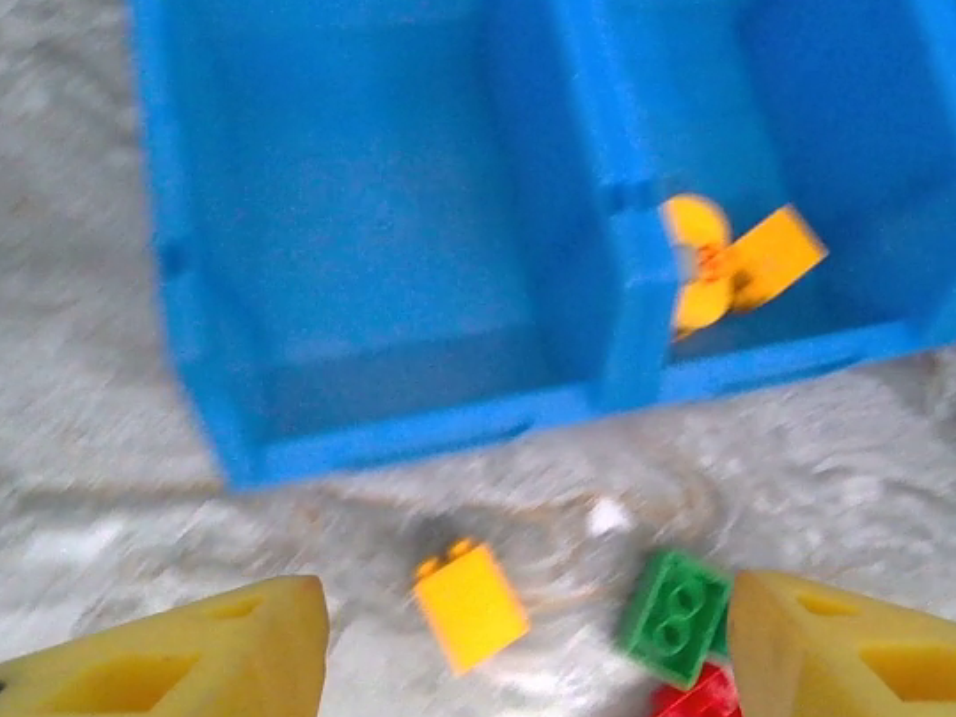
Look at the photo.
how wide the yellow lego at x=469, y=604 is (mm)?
35mm
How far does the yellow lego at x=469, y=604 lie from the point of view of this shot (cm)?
27.3cm
